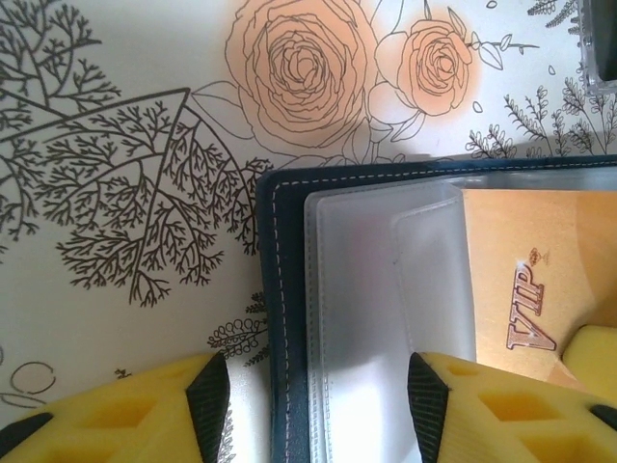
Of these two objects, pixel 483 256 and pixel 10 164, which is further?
pixel 483 256

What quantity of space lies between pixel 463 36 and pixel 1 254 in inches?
5.00

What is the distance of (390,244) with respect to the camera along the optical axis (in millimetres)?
101

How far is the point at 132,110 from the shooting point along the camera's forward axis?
7.6 centimetres

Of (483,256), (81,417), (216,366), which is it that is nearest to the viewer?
(81,417)

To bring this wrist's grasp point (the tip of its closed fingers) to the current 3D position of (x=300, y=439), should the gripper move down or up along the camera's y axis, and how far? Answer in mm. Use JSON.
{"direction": "down", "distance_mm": 21}

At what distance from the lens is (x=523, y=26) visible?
12.0 cm

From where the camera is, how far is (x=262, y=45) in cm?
8.5

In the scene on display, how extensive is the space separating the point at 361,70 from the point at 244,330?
7.3 centimetres

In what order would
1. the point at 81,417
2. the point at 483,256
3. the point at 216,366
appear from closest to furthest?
the point at 81,417 < the point at 216,366 < the point at 483,256

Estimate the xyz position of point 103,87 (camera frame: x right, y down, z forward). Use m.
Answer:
(-0.041, -0.028, 0.073)

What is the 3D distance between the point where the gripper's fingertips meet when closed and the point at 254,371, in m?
0.02

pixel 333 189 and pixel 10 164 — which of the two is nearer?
pixel 10 164

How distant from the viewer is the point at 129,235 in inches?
3.15

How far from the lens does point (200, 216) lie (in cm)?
8.6

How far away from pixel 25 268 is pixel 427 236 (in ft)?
0.32

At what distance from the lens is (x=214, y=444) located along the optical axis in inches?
3.25

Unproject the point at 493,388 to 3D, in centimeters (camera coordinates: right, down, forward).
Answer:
(3.4, 2.9, 7.0)

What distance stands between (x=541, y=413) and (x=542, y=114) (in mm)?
108

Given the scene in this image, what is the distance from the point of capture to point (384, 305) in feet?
0.34

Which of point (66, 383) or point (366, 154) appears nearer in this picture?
point (66, 383)

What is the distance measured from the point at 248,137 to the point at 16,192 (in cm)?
4.7

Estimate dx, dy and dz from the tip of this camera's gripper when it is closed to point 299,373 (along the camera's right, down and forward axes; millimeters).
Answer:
(-5, 2, 3)

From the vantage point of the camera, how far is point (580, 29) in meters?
0.13

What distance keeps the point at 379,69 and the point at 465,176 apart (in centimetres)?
4.2

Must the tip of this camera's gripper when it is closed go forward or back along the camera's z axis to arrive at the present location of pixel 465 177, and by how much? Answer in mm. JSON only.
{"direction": "forward", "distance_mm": 21}

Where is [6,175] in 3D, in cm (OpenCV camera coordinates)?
(-5.7, -1.1, 6.9)
